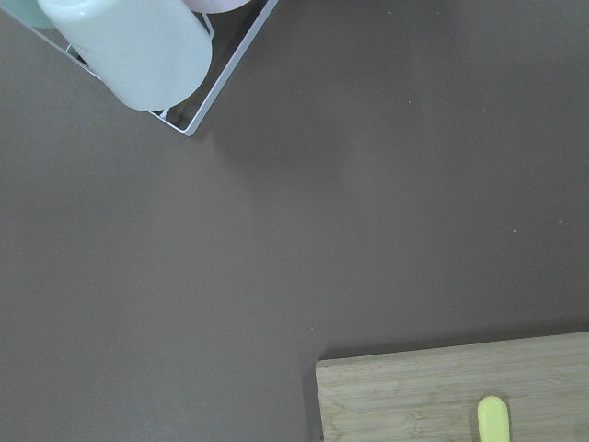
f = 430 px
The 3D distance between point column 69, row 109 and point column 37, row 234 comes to 117 mm.
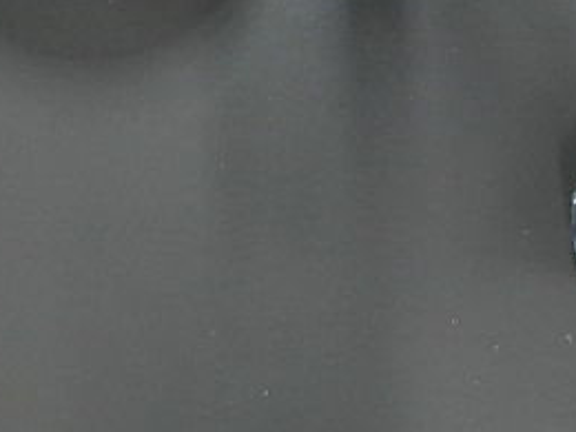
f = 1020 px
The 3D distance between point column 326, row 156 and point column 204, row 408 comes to 106 mm.
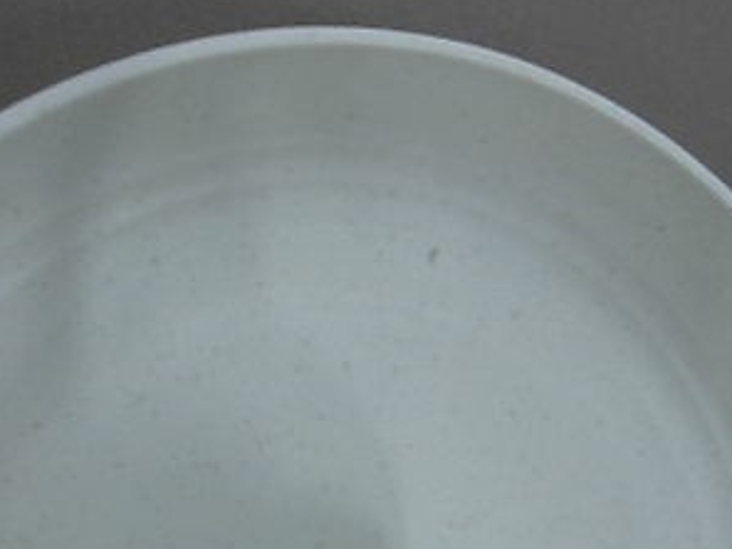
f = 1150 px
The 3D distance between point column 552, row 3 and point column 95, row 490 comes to 121 mm.
